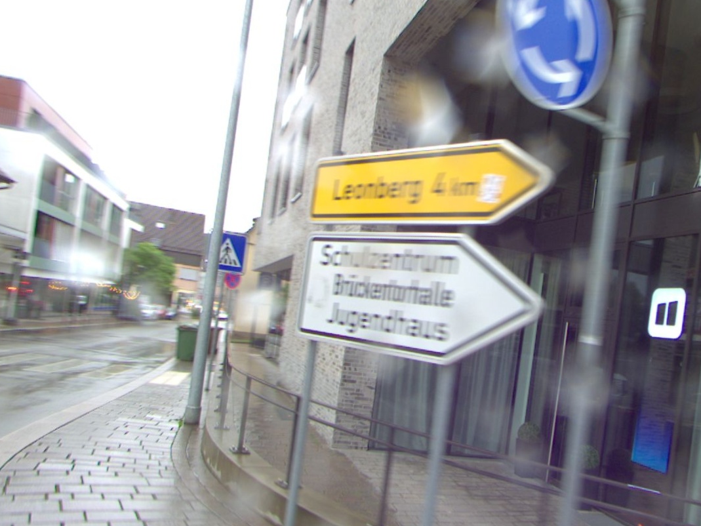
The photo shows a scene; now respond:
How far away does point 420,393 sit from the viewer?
10663 mm

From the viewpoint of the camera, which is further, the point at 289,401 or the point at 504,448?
the point at 289,401

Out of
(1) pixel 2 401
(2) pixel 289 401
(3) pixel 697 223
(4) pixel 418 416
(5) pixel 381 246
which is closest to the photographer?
(5) pixel 381 246

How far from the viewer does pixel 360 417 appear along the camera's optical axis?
10073mm

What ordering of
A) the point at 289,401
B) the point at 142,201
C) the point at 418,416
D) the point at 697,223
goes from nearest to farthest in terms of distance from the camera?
1. the point at 697,223
2. the point at 418,416
3. the point at 142,201
4. the point at 289,401

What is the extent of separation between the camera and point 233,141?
8.60 m

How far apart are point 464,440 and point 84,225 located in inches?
1525

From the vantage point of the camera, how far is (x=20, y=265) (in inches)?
1137

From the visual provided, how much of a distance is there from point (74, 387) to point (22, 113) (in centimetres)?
2742

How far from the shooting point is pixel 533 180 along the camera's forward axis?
302 cm

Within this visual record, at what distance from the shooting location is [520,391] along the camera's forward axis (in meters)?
10.9

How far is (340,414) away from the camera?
10.0m

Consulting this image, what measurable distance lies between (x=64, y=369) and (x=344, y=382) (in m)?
7.10

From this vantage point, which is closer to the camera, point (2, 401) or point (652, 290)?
point (2, 401)

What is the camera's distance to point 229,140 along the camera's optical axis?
28.1 feet

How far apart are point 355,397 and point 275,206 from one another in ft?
52.9

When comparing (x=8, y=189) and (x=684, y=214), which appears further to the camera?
(x=8, y=189)

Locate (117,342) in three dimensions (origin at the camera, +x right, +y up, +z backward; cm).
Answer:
(-944, -313, -2704)

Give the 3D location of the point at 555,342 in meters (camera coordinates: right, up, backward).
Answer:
(0.93, -0.34, -2.83)

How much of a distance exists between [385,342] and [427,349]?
0.31m

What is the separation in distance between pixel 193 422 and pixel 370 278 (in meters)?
23.6

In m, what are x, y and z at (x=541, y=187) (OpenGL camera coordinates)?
(0.90, 0.34, -3.01)

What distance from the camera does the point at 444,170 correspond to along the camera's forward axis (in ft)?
11.3
